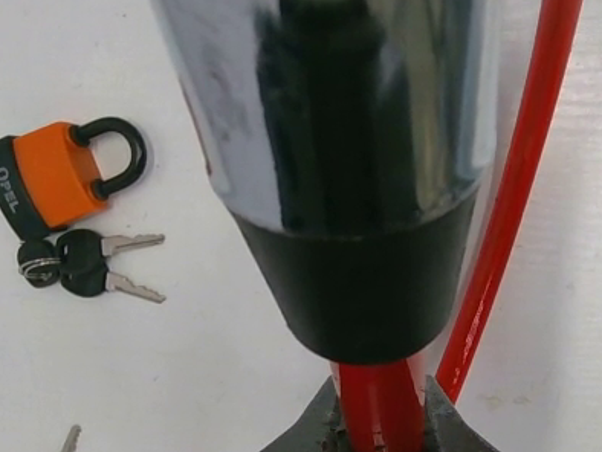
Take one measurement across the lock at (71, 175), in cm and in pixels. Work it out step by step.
Actual size ≈ 4.1 cm
Edges: (51, 124), (87, 214)
Size in the image = √((87 - 51)² + (214 - 124)²) = 97 px
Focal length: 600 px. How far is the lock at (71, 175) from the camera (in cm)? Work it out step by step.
Depth = focal length · actual size / size in the image = 600 · 4.1 / 97 = 25.4 cm
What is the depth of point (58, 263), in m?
0.283
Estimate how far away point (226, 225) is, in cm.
27.5
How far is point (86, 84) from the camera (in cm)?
27.2
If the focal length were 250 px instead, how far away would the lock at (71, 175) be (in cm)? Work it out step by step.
Depth = focal length · actual size / size in the image = 250 · 4.1 / 97 = 10.6 cm
